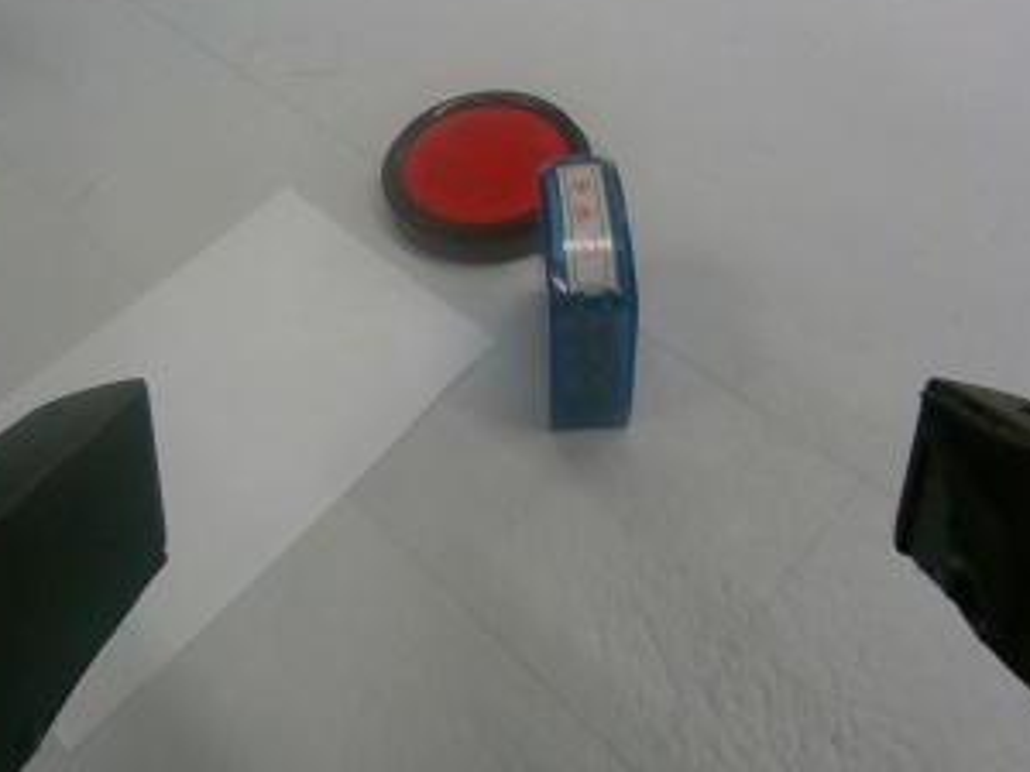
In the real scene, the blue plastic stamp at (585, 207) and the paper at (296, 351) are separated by 10.3 centimeters, point to point.
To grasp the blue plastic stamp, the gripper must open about 1.8 centimeters.
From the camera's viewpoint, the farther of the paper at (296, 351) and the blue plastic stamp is the paper.
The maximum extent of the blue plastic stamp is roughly 6.9 centimeters.
